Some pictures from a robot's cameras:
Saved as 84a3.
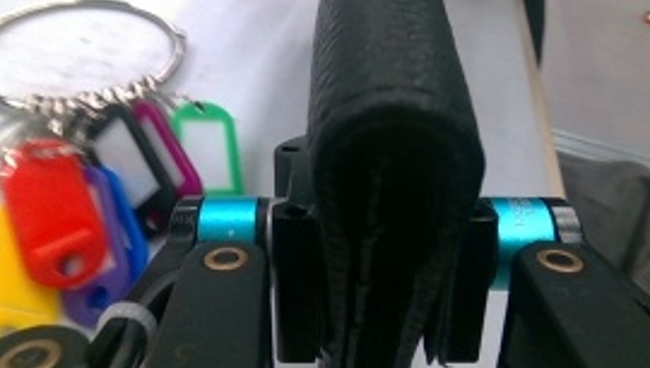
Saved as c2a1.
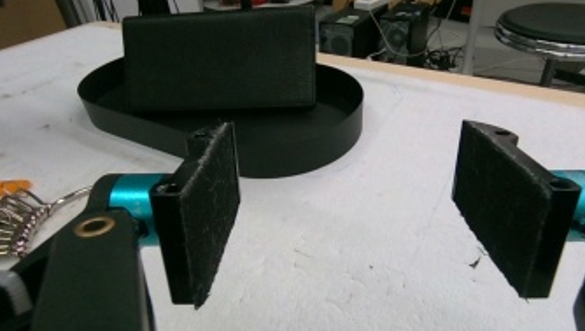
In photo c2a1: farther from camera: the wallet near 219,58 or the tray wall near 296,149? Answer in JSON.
{"estimate": "wallet"}
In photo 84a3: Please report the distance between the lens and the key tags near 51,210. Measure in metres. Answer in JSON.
{"estimate_m": 0.142}
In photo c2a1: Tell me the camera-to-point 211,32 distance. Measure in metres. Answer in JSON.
{"estimate_m": 0.362}
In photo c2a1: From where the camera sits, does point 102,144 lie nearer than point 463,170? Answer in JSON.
{"estimate": false}
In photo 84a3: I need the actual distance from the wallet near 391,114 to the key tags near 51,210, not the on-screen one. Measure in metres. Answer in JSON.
{"estimate_m": 0.118}
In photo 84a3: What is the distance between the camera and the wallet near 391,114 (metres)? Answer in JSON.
{"estimate_m": 0.059}
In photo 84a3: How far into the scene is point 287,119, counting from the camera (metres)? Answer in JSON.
{"estimate_m": 0.206}
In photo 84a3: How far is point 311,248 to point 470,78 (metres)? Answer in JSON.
{"estimate_m": 0.188}
